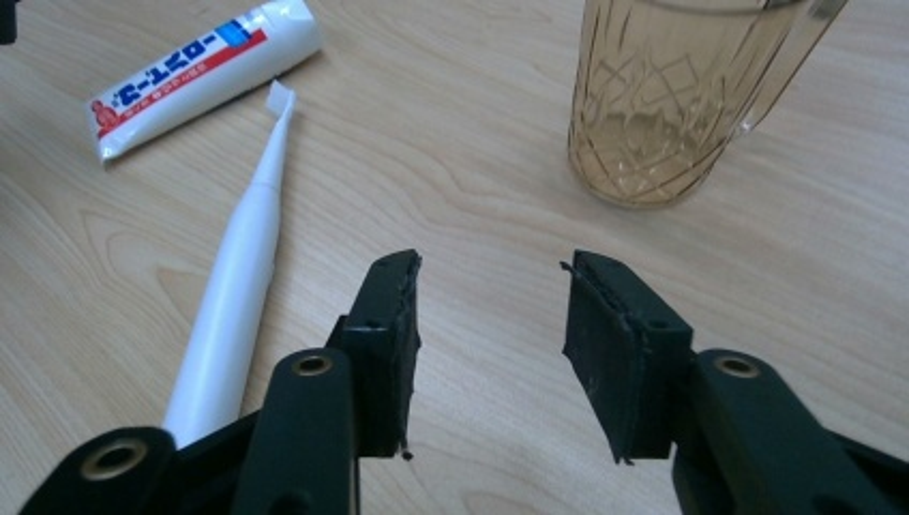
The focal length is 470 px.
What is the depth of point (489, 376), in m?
0.189
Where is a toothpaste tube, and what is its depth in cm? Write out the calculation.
Pixel: (234, 59)
Edges: (185, 45), (216, 106)
Span in the image = sqrt((216 - 185)^2 + (106 - 45)^2) = 68 px
Actual span ≈ 4.0 cm
Depth = focal length * actual span / span in the image = 470 * 4.0 / 68 = 27.6 cm
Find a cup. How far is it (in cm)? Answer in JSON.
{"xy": [689, 65], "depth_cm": 16.9}
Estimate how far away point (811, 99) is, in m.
0.261
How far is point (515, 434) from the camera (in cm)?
17.6
